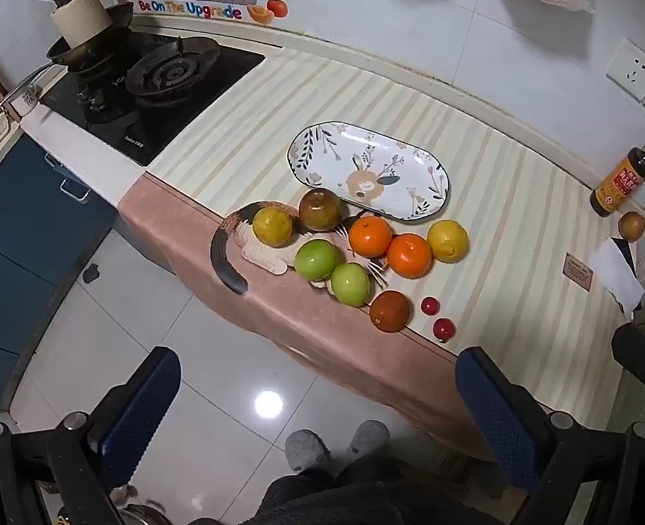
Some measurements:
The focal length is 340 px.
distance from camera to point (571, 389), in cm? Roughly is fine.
41 centimetres or so.
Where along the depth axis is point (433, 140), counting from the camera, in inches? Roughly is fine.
Roughly 24 inches from the viewpoint.
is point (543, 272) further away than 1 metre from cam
no
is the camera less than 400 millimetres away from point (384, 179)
no
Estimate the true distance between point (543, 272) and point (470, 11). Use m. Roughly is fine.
Straight line: 0.48 metres.
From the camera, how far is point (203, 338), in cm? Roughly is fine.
It's roughly 123 centimetres from the lens.
